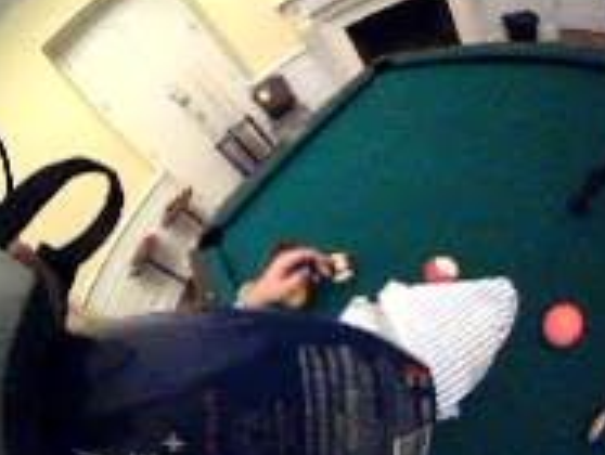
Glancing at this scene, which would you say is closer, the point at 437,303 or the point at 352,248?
the point at 437,303

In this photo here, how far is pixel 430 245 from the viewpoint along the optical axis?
0.44 meters

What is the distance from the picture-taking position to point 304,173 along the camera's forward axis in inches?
34.26

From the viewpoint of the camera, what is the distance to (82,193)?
1.51 meters

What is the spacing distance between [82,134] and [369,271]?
2.34m

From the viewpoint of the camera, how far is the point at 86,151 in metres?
1.51

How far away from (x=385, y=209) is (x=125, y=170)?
7.020 feet

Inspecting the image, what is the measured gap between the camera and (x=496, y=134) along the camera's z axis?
18.33 inches

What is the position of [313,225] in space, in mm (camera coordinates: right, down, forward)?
(31, -4, 670)

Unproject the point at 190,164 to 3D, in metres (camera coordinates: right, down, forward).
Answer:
(-1.050, -0.576, 2.116)

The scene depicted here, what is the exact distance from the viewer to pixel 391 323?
37.4 cm

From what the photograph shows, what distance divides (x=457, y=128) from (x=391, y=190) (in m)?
0.26

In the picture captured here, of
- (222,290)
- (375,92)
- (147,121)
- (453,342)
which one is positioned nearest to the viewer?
(453,342)

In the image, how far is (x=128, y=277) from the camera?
1.93 metres

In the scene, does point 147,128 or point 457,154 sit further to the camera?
point 147,128

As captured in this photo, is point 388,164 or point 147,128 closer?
point 388,164

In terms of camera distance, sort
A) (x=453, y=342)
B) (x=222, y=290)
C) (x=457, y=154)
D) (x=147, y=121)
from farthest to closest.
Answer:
(x=147, y=121) → (x=222, y=290) → (x=457, y=154) → (x=453, y=342)

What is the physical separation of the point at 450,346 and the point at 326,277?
29.8 cm

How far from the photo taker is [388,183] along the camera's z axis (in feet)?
1.96

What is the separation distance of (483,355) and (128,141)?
8.037ft

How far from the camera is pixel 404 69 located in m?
0.89

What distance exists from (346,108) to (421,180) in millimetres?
600

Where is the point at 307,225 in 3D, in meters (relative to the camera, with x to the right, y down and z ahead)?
(0.014, -0.004, 0.689)
